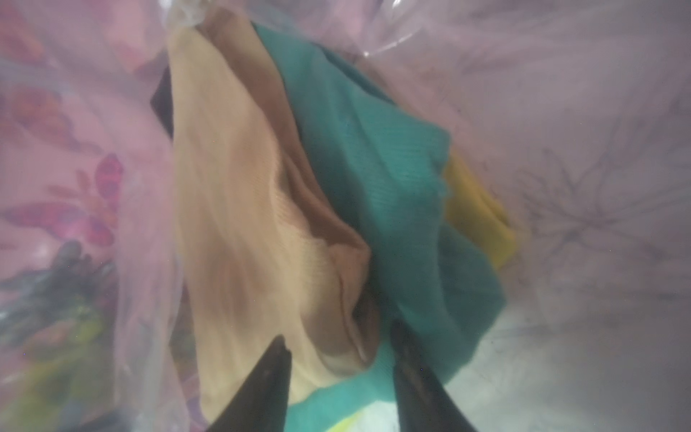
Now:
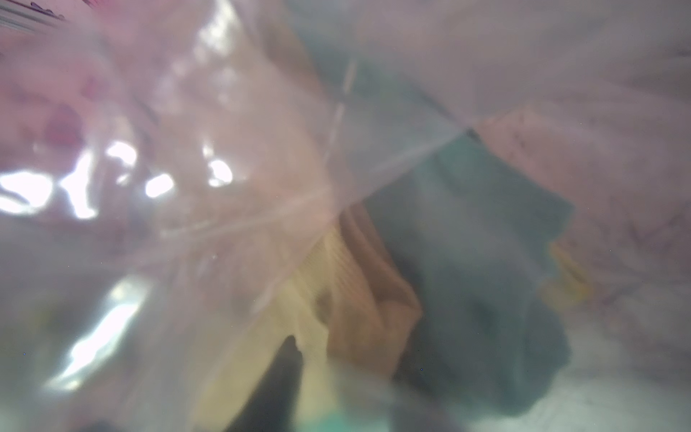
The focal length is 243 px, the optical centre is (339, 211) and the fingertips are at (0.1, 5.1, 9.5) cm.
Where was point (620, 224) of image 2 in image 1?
[554, 173]
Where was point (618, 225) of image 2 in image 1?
[553, 174]
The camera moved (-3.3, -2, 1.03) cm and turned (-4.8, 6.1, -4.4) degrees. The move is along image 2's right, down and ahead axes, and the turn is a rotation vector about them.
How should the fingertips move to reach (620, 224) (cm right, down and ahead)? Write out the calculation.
Same point in image 1: (554, 173)
Lens distortion: small
Corrected for the turn = (554, 173) rotated by (4.8, -6.1, 4.4) degrees = (517, 171)
Shift in x = 517 - 620 = -103 px
Pixels from centre = 517 - 339 = 178 px
Depth = (focal length * move right - pixels from centre * move ahead) / shift = (243 * (-3.3) - 178 * 1.03) / (-103) = (-801.9 - 183.34) / (-103) = -985.24 / (-103) = 9.6 cm
Right of the camera = (x - centre x) * depth / focal length = (620 - 339) * 9.6 / 243 = 11.1 cm
Down from the camera = (y - centre y) * depth / focal length = (224 - 211) * 9.6 / 243 = 0.5 cm
Offset = (right, down, depth) - fingertips = (11.1, 0.5, 9.6) - (0.1, 5.1, 9.5) = (11.0, -4.6, 0.1) cm
Between the fingers? no
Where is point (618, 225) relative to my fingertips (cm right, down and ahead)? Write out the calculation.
Same point in image 1: (553, 174)
Lens distortion: small
Corrected for the turn = (553, 174) rotated by (4.8, -6.1, 4.4) degrees = (516, 171)
Shift in x = 516 - 618 = -102 px
Pixels from centre = 516 - 339 = 177 px
Depth = (focal length * move right - pixels from centre * move ahead) / shift = (243 * (-3.3) - 177 * 1.03) / (-102) = (-801.9 - 182.31) / (-102) = -984.21 / (-102) = 9.6 cm
Right of the camera = (x - centre x) * depth / focal length = (618 - 339) * 9.6 / 243 = 11.0 cm
Down from the camera = (y - centre y) * depth / focal length = (225 - 211) * 9.6 / 243 = 0.6 cm
Offset = (right, down, depth) - fingertips = (11.0, 0.6, 9.6) - (0.1, 5.1, 9.5) = (10.9, -4.5, 0.1) cm
Between the fingers? no
